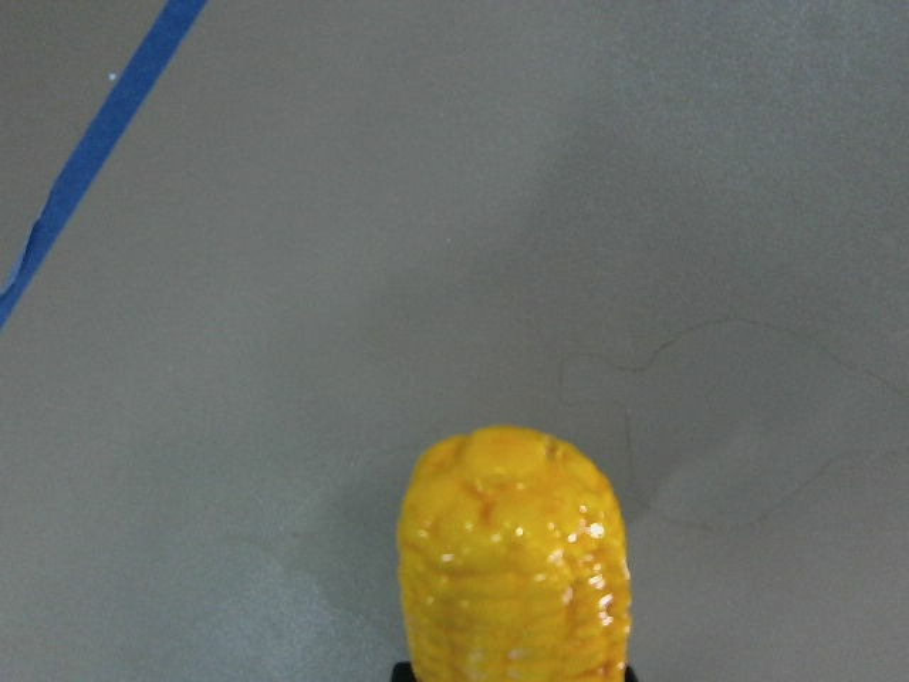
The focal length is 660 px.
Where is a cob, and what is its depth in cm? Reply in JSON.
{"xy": [516, 588], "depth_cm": 12.4}
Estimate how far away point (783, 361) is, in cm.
19.0
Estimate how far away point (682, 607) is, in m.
0.205
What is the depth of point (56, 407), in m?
0.217
